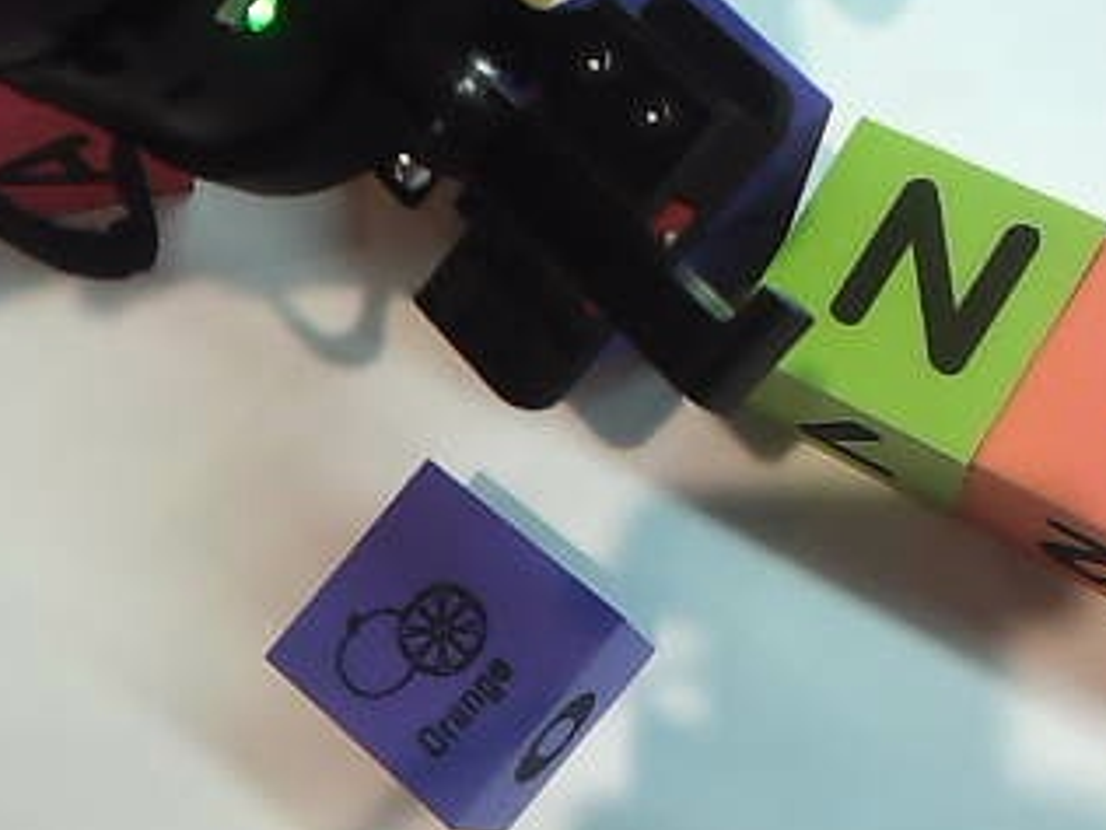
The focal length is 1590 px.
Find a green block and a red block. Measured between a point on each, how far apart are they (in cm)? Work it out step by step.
Green block: pixel (929, 267), depth ≈ 30.1 cm
Red block: pixel (43, 155), depth ≈ 38.2 cm
Offset across the image ≈ 18.9 cm
Depth offset = 38.2 − 30.1 = 8.1 cm
Total distance = √(offset across the image² + depth offset²) = √(18.9² + 8.1²) = 20.6 cm
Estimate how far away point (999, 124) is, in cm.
35.7
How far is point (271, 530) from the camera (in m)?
0.382
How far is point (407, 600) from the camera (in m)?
0.315
